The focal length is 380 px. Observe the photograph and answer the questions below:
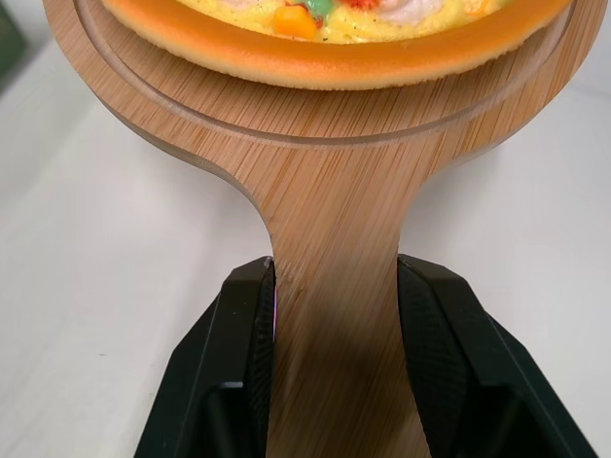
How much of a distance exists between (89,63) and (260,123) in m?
0.053

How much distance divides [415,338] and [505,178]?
0.155 metres

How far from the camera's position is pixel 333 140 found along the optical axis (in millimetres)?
101

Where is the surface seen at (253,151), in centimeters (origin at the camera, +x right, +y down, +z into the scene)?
(-1.4, -2.1, 10.1)

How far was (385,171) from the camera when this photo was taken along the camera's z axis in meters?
0.100

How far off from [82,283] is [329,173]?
0.397 ft

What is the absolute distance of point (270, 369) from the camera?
0.264ft

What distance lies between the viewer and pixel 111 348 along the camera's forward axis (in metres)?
0.149

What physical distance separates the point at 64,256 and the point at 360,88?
14.2cm

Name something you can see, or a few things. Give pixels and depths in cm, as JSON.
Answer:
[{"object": "wooden peel", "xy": [325, 171], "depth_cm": 10.0}]

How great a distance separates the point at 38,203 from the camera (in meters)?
0.169

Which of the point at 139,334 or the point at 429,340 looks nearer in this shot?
the point at 429,340

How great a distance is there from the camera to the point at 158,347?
0.150 metres

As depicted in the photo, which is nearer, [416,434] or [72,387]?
[416,434]

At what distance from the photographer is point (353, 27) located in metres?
0.093

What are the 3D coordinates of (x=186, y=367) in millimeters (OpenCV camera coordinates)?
(-19, 23, 62)

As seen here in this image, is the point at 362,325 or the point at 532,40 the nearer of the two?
the point at 362,325

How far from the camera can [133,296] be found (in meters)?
0.158
